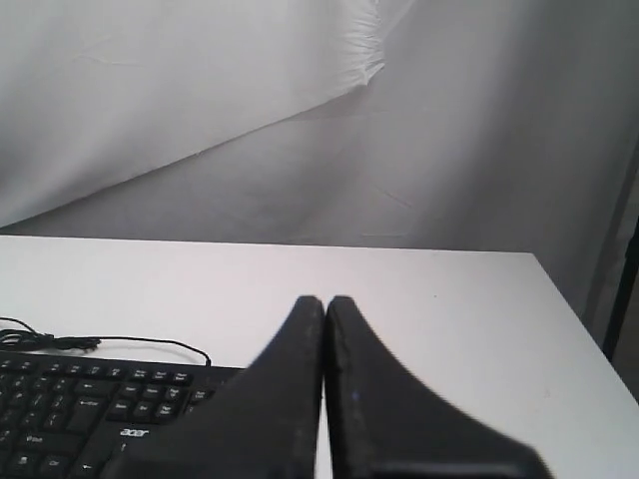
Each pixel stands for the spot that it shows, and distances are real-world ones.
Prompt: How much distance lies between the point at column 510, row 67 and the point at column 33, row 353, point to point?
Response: I'd say 75.3 cm.

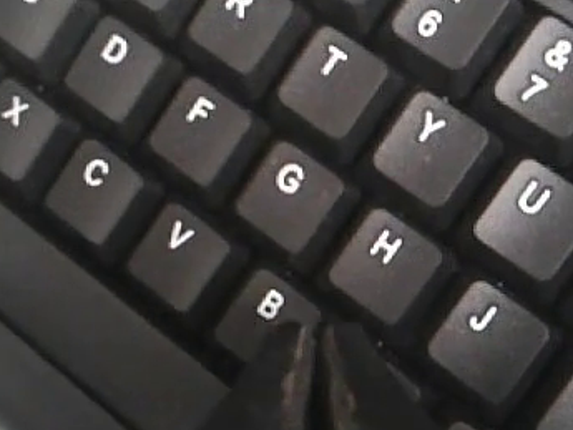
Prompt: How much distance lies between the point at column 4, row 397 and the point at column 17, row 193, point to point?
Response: I'd say 3.7 cm.

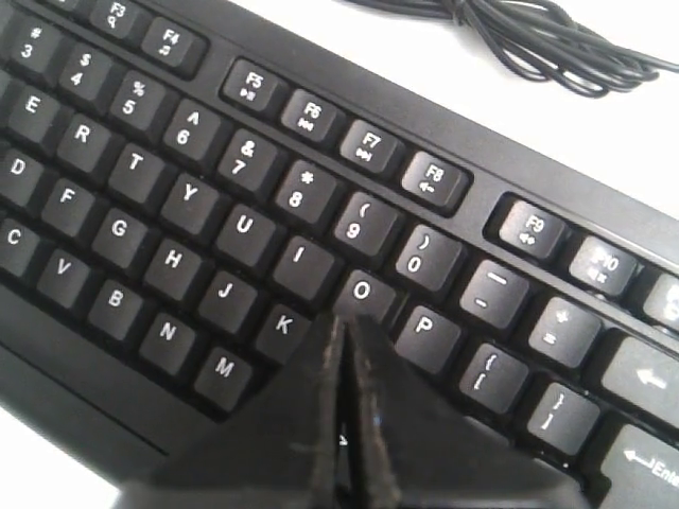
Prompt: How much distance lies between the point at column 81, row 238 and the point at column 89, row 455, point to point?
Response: I'd say 6.6 cm.

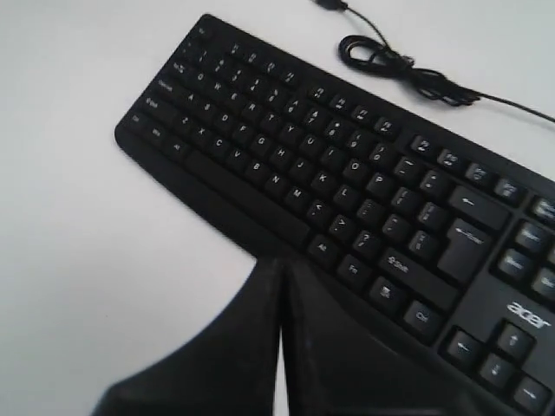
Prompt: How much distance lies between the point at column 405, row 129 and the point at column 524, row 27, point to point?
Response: I'd say 12.9 cm.

